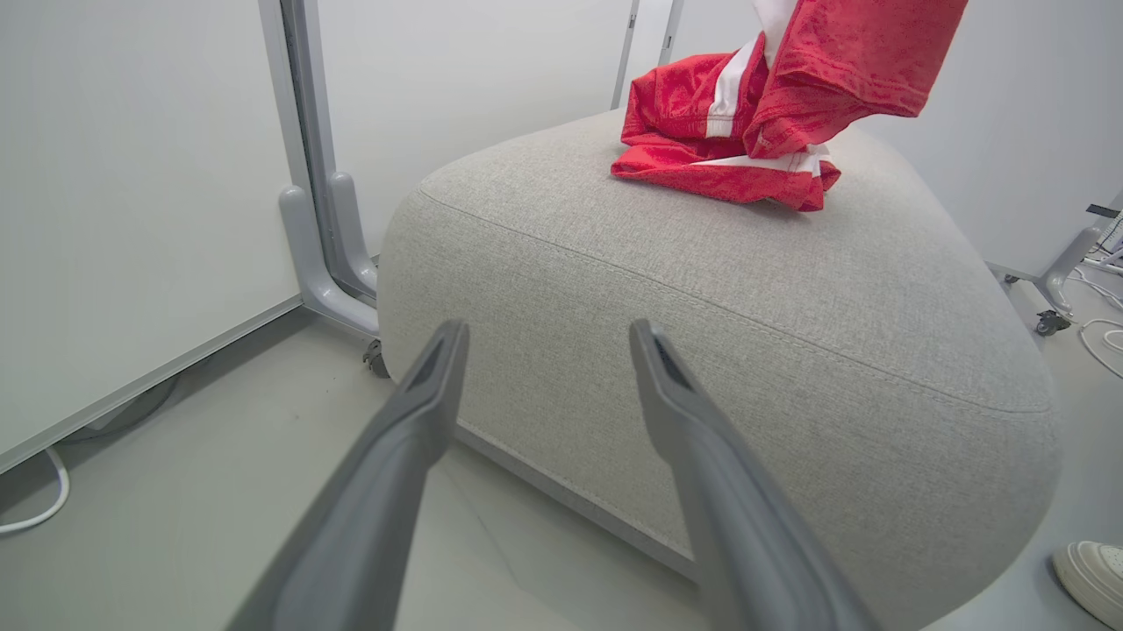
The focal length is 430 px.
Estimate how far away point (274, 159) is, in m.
0.531
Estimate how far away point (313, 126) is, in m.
0.563
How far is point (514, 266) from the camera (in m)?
0.332
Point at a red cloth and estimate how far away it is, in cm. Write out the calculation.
Position in the image: (731, 121)
Edge pixels: (628, 105), (922, 105)
Size in pixels = 922 - 628 = 294 px
Actual size ≈ 23.0 cm
Distance = focal length × actual size / size in pixels = 430 × 23.0 / 294 = 33.6 cm
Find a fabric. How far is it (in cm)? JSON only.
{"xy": [863, 356], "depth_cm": 25.6}
